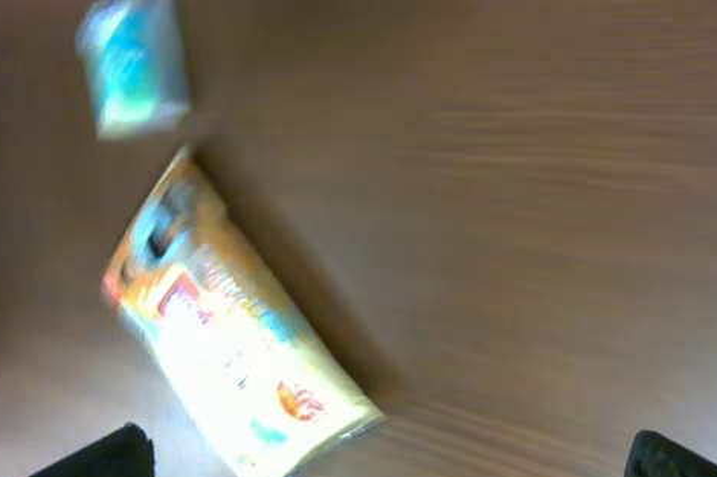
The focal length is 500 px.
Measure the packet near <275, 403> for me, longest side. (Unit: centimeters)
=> ~20.3 cm.
